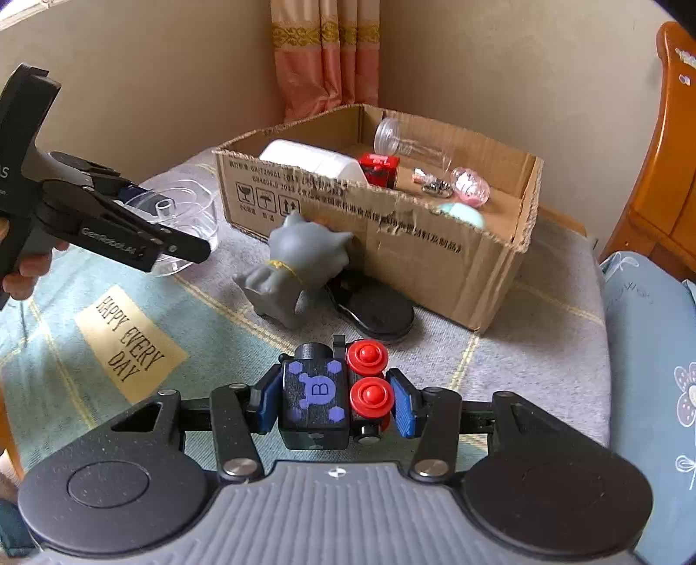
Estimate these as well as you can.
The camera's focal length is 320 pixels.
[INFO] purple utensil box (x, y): not in frame
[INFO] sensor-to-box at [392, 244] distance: 20.3 cm
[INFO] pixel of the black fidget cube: [318, 396]
